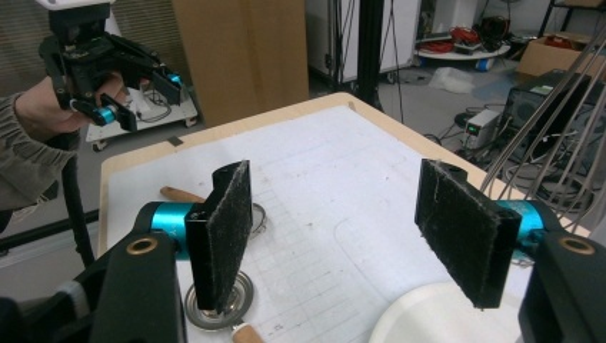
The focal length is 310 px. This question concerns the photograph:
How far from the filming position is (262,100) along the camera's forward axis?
2064mm

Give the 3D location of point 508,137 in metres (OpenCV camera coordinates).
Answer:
(1.016, -0.163, 1.532)

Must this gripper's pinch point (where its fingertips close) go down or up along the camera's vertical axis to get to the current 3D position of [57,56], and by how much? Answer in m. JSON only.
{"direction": "up", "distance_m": 0.120}

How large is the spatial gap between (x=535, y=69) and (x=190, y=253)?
283.8cm

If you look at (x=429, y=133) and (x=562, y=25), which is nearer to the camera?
(x=429, y=133)

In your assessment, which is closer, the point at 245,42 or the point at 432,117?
the point at 245,42

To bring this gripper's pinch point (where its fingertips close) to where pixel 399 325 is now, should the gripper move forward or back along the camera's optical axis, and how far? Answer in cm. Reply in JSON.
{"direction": "forward", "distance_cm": 18.6}

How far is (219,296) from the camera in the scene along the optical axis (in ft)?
0.24

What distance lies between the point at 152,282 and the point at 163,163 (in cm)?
57.6

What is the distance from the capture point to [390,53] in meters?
2.34

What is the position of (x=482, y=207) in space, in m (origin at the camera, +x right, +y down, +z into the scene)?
(0.041, 0.009, 0.071)

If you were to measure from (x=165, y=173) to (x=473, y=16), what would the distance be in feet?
10.27

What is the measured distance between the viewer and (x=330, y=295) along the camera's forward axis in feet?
1.12

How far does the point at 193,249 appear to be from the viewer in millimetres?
69

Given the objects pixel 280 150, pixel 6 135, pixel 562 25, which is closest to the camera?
pixel 6 135

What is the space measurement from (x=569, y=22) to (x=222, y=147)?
3.25 metres

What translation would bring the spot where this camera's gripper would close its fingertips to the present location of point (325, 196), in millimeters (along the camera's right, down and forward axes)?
(24, 33, 361)

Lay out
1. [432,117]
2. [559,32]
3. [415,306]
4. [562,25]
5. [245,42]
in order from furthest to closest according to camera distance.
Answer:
[562,25]
[559,32]
[432,117]
[245,42]
[415,306]

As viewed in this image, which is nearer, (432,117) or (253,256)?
(253,256)

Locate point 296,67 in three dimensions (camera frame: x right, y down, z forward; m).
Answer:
(-0.045, -0.677, 2.044)

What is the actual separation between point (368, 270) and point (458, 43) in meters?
2.80

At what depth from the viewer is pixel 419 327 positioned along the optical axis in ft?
0.97

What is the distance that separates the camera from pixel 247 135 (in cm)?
64.3

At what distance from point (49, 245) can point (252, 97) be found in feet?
4.27

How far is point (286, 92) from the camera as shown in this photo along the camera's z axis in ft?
6.91

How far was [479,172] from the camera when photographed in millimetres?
511

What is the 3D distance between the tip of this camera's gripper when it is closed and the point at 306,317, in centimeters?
25.6
